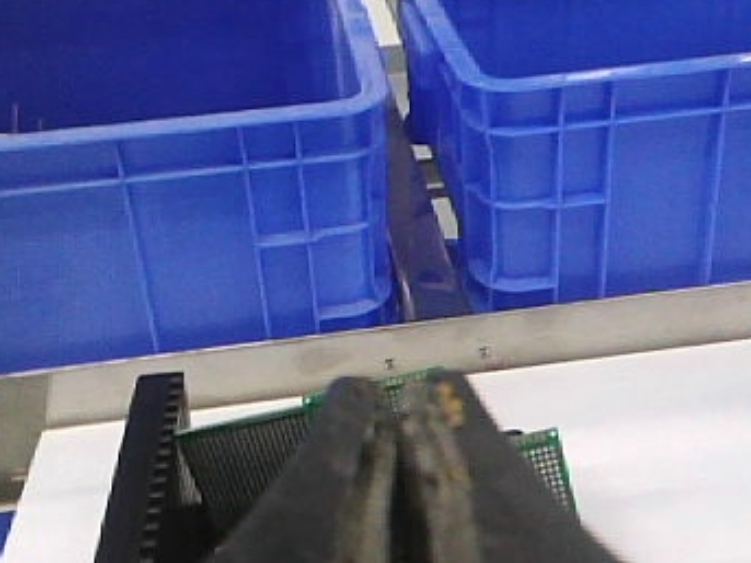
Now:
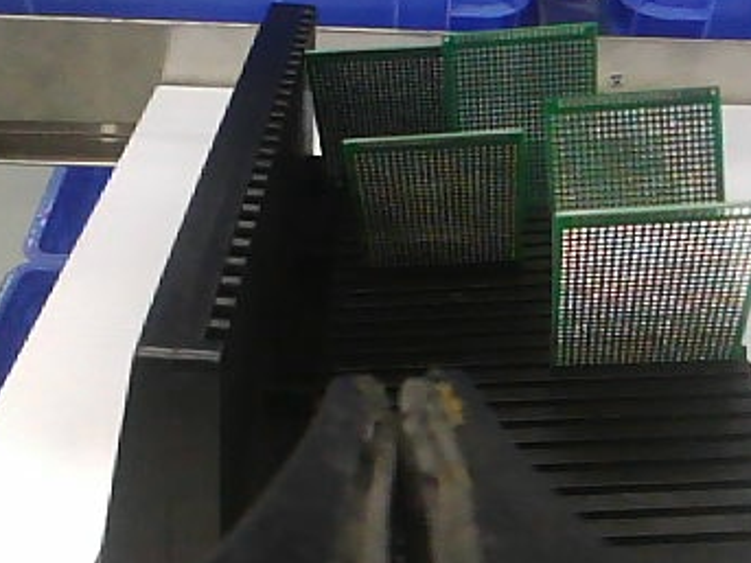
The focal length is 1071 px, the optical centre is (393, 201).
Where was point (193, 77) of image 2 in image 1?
[77, 416]
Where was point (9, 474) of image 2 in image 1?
out of view
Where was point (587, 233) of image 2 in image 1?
out of view
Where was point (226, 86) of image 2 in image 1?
[111, 419]
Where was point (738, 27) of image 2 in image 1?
[584, 287]
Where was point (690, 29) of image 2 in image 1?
[541, 296]
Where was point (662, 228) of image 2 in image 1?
out of view
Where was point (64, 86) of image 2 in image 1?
out of view
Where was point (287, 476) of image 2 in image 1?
on the gripper
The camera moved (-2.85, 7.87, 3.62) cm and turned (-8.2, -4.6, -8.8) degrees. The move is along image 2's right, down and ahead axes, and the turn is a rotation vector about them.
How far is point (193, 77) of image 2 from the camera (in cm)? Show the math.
Match in image 1: (77, 416)
Lens distortion: small
With the camera's turn undone = (77, 416) rotated by (8.2, 4.6, 8.8) degrees = (156, 215)
Parallax in y = 215 − 77 = 138 px
Pixels from centre = 215 − 201 = 14 px
Depth = (focal length × move down − pixels from centre × move ahead) / parallax = (1071 × 7.87 − 14 × 3.62) / 138 = (8428.77 − 50.68) / 138 = 8378.09 / 138 = 60.7 cm
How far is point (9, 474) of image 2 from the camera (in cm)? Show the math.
Match in image 1: out of view, so can't triangulate
Depth ≈ 34.4 cm
